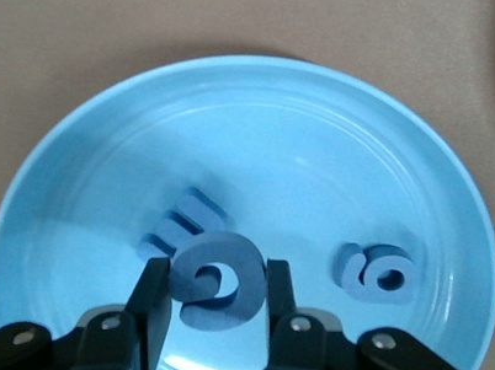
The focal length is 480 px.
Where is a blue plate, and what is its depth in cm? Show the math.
Position in the image: (315, 161)
Endpoints: (13, 182), (492, 228)
Apparent span = √((492 - 13)² + (228 - 182)²) = 481 px
Physical span ≈ 17.5 cm
Depth = focal length · physical span / apparent span = 480 · 17.5 / 481 = 17.5 cm
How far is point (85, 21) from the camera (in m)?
0.18
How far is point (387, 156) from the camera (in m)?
0.19
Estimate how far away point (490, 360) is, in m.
0.22
